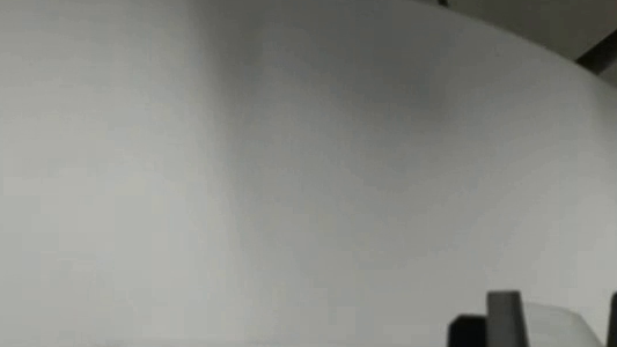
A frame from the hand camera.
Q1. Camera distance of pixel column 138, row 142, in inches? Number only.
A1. 17.2

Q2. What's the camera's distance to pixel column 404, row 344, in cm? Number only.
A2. 43.7

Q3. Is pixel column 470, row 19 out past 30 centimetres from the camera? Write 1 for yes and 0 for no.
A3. 1

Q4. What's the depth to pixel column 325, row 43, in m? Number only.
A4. 0.470

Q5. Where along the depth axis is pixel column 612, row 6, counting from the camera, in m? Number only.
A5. 1.546

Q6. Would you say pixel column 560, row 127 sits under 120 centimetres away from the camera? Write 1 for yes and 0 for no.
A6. 1

